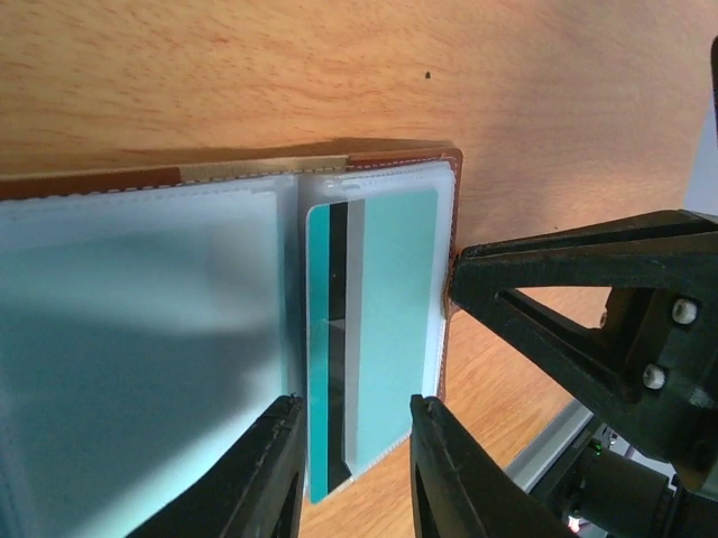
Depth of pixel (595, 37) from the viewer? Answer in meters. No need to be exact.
About 0.22 meters.
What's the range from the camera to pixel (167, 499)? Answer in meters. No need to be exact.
The camera is 0.10 meters from pixel (167, 499).
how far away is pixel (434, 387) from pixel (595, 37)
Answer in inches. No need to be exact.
Best guess: 8 inches.
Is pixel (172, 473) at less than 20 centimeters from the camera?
yep
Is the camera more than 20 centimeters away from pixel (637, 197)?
yep
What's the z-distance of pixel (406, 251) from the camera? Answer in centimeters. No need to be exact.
Around 13 centimeters.
